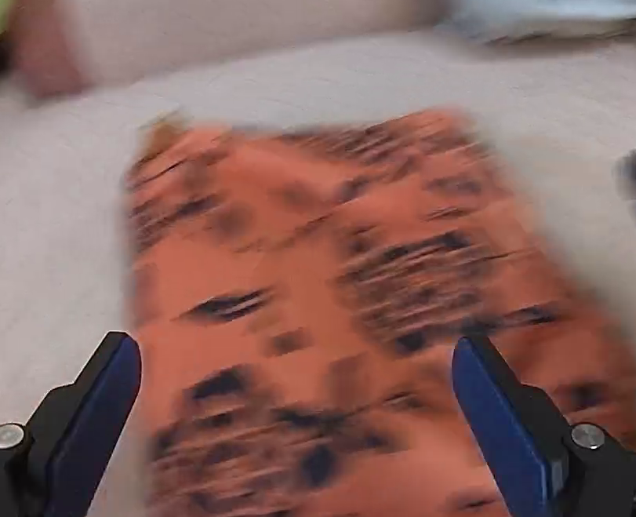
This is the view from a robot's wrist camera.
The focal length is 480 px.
Q1. Depth estimate for the spot at pixel (494, 236), please. Give it in millimeters.
A1. 228 millimeters

Q2. Where along the depth axis is the spot at pixel (38, 352), counting from the camera? Give it in millimeters.
A2. 252 millimeters

Q3. How far is the spot at pixel (433, 272) from me, looking through this camera? Give it in millimeters.
A3. 223 millimeters

Q4. Can you estimate how far the spot at pixel (267, 185) is from the spot at pixel (511, 126)? Give it in millimeters.
A4. 227 millimeters

Q5. So how far away from us is the spot at pixel (139, 502) in this picture? Give it in millimeters.
A5. 202 millimeters

